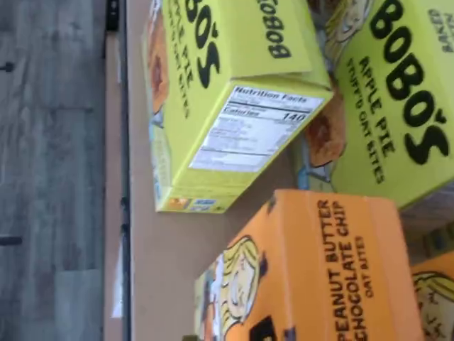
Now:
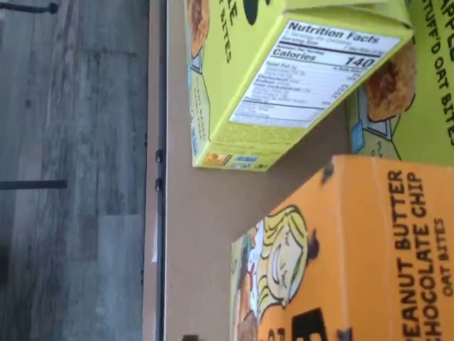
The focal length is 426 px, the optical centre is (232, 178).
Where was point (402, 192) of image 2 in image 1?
[329, 216]
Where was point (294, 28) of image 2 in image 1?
[240, 91]
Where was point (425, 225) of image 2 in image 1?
[349, 242]
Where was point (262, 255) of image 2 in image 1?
[222, 284]
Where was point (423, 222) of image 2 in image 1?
[346, 240]
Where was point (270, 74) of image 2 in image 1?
[222, 127]
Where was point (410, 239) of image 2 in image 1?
[337, 253]
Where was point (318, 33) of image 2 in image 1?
[258, 95]
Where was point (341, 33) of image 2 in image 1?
[277, 95]
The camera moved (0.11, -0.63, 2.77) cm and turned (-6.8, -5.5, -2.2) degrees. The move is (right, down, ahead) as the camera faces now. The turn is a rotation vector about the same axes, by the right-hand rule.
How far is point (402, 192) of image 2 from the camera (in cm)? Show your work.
Match in image 1: (329, 216)
Lens distortion: small
Without the rotation = (329, 216) rotated by (6.8, 5.5, 2.2) degrees = (372, 170)
Disparity in x = 372 - 402 = -30 px
Pixels from centre = 372 - 232 = 140 px
Depth = (focal length * move right - pixels from centre * move ahead) / disparity = (426 * 0.11 - 140 * 2.77) / (-30) = (46.86 - 387.8) / (-30) = -340.94 / (-30) = 11.4 cm
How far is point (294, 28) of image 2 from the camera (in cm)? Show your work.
Match in image 1: (240, 91)
Lens distortion: small
Without the rotation = (240, 91) rotated by (6.8, 5.5, 2.2) degrees = (287, 37)
Disparity in y = 37 - 28 = 9 px, too small to triangulate
Depth: about 14.0 cm
